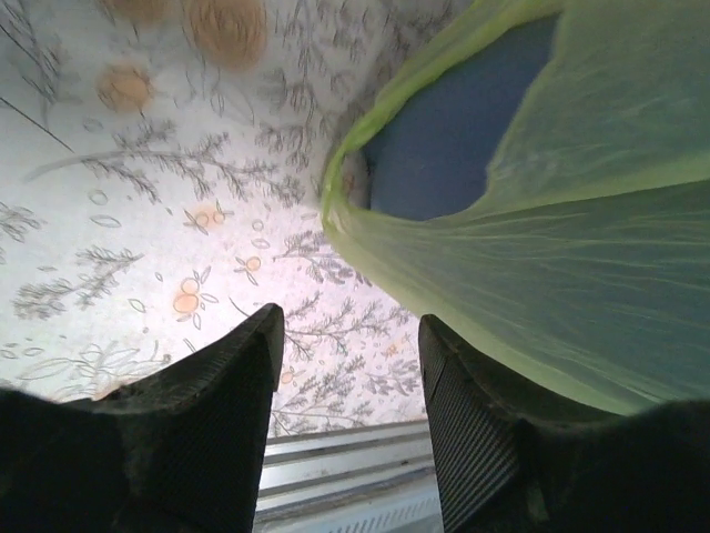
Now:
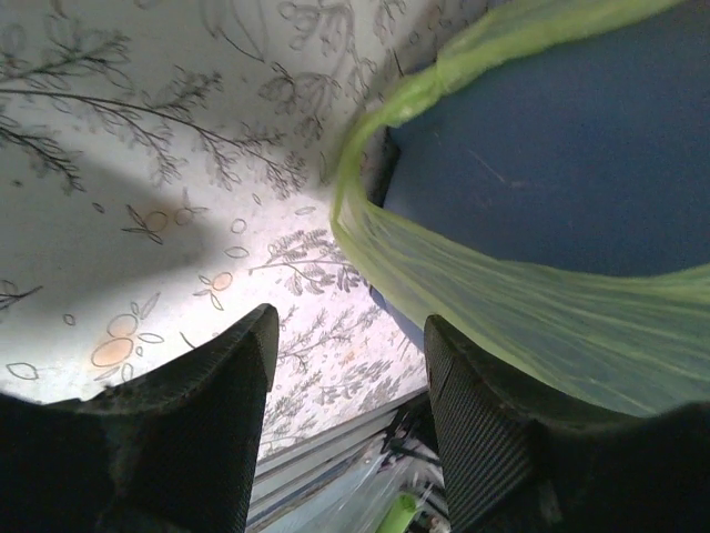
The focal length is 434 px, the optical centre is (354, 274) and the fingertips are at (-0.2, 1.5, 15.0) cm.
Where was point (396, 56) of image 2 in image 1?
[357, 104]
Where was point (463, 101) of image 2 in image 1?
[401, 122]
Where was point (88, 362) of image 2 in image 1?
[172, 307]
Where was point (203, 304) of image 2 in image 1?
[242, 279]
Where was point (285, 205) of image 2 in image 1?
[291, 212]
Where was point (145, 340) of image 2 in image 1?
[206, 299]
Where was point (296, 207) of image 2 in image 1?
[300, 213]
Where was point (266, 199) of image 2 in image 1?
[275, 207]
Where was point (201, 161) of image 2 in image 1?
[224, 184]
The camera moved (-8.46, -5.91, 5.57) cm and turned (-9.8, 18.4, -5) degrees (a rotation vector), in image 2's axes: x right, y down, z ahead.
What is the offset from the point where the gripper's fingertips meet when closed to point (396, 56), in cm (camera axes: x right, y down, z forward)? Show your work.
In image 1: (357, 104)
Lens distortion: small
Corrected for the turn = (357, 104) rotated by (9.8, -18.4, 5) degrees = (227, -6)
Parallax in x = 227 - 396 = -169 px
Pixels from centre = 227 - 354 = -127 px
Depth = (focal length * move right - pixels from centre * move ahead) / parallax = (434 * (-8.46) - (-127) * 5.57) / (-169) = (-3671.64 - (-707.39)) / (-169) = -2964.25 / (-169) = 17.5 cm
Right of the camera = (x - centre x) * depth / focal length = (396 - 354) * 17.5 / 434 = 1.7 cm
Down from the camera = (y - centre y) * depth / focal length = (56 - 274) * 17.5 / 434 = -8.8 cm
From the fingertips = (right, down, depth) - fingertips = (1.7, -8.8, 17.5) - (-0.2, 1.5, 15.0) = (1.9, -10.3, 2.5) cm
Would closing now pinch that exact spot? no
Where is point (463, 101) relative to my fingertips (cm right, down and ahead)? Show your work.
In image 1: (401, 122)
Lens distortion: small
Corrected for the turn = (401, 122) rotated by (9.8, -18.4, 5) degrees = (276, 28)
Parallax in x = 276 - 463 = -187 px
Pixels from centre = 276 - 354 = -78 px
Depth = (focal length * move right - pixels from centre * move ahead) / parallax = (434 * (-8.46) - (-78) * 5.57) / (-187) = (-3671.64 - (-434.46)) / (-187) = -3237.18 / (-187) = 17.3 cm
Right of the camera = (x - centre x) * depth / focal length = (463 - 354) * 17.3 / 434 = 4.3 cm
Down from the camera = (y - centre y) * depth / focal length = (101 - 274) * 17.3 / 434 = -6.9 cm
From the fingertips = (right, down, depth) - fingertips = (4.3, -6.9, 17.3) - (-0.2, 1.5, 15.0) = (4.5, -8.4, 2.3) cm
Would closing now pinch that exact spot? no
